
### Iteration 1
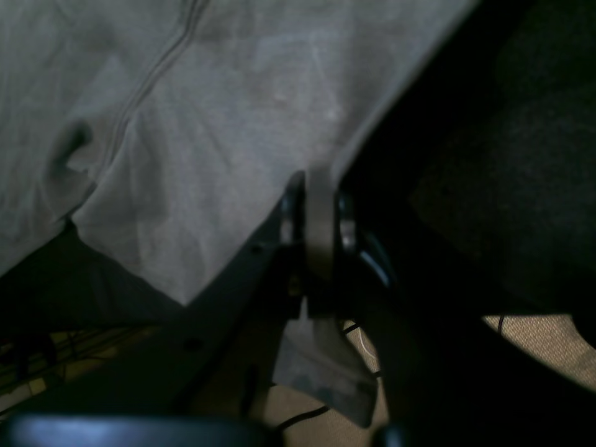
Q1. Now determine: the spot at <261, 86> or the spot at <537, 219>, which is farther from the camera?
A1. The spot at <261, 86>

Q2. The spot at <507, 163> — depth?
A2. 106mm

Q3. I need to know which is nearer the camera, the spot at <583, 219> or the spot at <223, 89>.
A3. The spot at <583, 219>


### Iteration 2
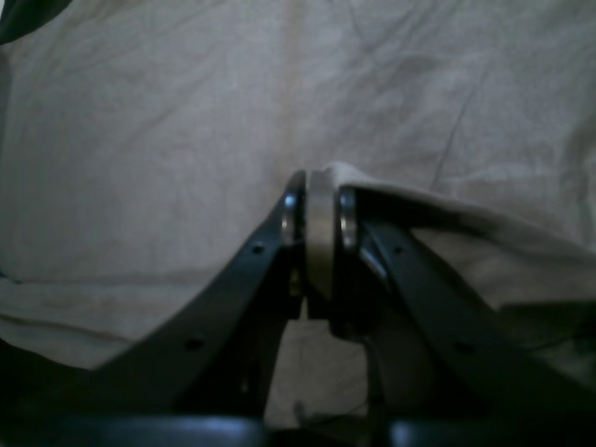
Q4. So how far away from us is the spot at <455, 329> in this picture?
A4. 58mm

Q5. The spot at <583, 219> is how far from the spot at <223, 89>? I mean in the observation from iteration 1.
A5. 140mm

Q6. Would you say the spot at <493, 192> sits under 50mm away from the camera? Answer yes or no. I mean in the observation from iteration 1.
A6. No


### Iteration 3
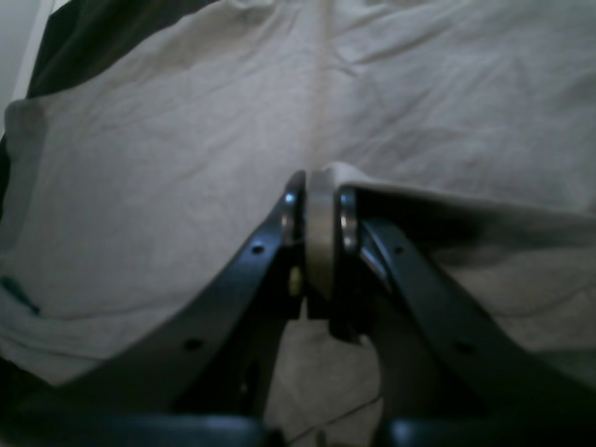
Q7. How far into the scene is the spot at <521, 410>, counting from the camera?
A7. 43mm

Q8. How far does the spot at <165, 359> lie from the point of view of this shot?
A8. 56mm

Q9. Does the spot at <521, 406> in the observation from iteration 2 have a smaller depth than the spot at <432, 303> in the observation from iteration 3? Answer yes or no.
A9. Yes

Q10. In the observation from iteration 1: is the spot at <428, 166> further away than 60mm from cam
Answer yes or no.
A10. Yes

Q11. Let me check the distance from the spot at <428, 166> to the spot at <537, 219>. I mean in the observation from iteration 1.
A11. 39mm

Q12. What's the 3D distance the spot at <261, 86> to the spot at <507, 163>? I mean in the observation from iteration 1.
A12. 95mm

